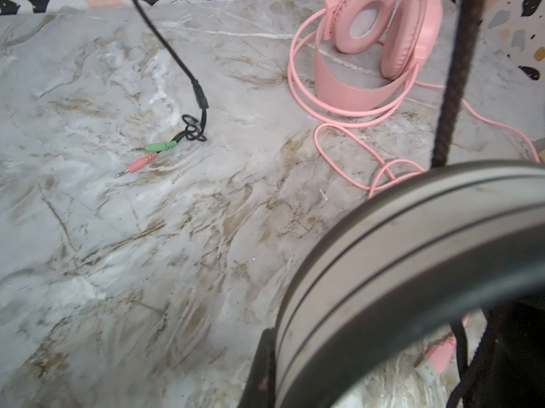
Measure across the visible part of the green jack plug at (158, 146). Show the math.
Actual size ≈ 3.6 cm
Edge pixels: (145, 149), (176, 144)
Apparent size = √((176 − 145)² + (149 − 144)²) = 31 px
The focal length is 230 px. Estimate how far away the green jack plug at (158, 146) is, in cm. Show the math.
Depth = focal length × actual size / apparent size = 230 × 3.6 / 31 = 26.7 cm
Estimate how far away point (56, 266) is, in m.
0.21
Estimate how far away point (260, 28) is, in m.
0.39
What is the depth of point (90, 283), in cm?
21.2
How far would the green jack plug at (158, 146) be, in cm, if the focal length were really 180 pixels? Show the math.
Depth = focal length × actual size / apparent size = 180 × 3.6 / 31 = 20.9 cm
